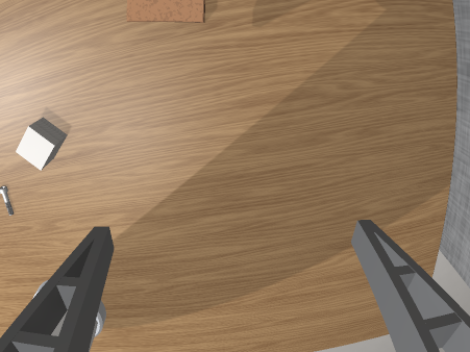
> Can you see if the cube at (41, 143) is left of the fingertips?
Yep.
> How far must I translate sideways so my jaws align with point (54, 235)?
16.3 cm left, approximately.
> How far does the hand need to go straight ahead to be even with the cube at (41, 143)?
Something like 15.4 cm.
> Point (392, 16): does the gripper go up or down in its camera picture to point straight at it?
Nudge it up.
> wrist cam: point (54, 235) above or below the jaws' center line, how far
15.2 cm down.
> how much do we shift the wrist sideways to center the fingers on the bolt at (6, 199)
20.7 cm left, more or less.
> How far laterally do the gripper fingers have to travel to be aligned with point (392, 16)?
Best guess: 14.7 cm right.
> my fingertips and point (385, 183): how far apart?
24.9 cm in a straight line.
